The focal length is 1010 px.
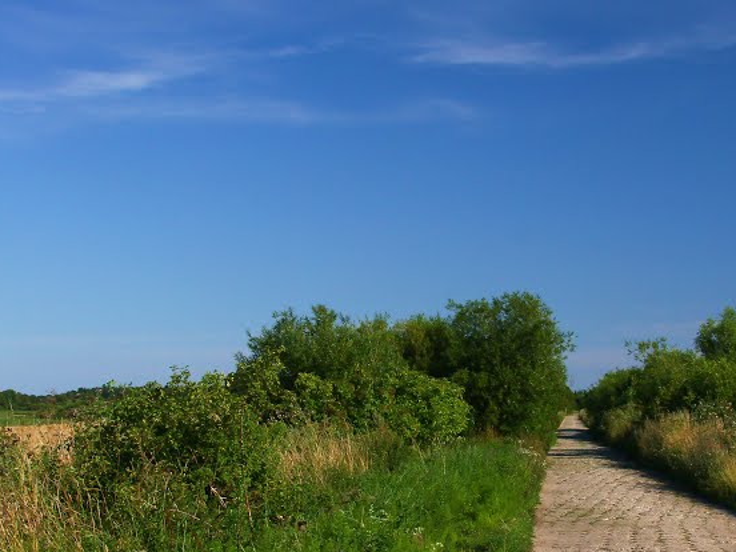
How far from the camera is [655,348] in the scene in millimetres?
57081

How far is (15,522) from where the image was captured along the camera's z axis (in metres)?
7.23

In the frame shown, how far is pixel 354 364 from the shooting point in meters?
27.4

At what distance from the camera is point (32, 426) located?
10947 millimetres

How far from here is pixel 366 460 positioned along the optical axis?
16.7 m

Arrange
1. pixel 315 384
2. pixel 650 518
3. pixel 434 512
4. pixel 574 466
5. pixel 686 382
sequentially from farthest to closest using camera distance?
pixel 686 382
pixel 574 466
pixel 315 384
pixel 650 518
pixel 434 512

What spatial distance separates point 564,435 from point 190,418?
52.4 m

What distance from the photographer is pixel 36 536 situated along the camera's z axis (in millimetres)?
7363

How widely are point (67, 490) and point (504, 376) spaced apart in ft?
80.1

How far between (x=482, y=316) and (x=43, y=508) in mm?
26506

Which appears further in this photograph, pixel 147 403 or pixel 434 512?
pixel 434 512

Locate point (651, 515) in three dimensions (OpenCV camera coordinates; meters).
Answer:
(4.86, 4.11, 16.95)

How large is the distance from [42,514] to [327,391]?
1486 centimetres

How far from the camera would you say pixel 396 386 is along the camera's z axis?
25.5 meters

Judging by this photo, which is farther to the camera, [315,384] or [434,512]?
[315,384]

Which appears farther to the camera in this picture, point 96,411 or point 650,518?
point 650,518

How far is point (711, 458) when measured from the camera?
73.9ft

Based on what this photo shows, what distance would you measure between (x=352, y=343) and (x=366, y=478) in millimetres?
14356

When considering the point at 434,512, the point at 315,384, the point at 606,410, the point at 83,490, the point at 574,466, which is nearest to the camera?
the point at 83,490

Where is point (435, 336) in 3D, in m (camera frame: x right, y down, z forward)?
(2.43, 2.19, 36.26)

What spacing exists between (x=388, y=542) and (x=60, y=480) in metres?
3.09

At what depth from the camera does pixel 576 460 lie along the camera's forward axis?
33.3m

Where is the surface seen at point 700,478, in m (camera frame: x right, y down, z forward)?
(7.48, 4.55, 22.18)
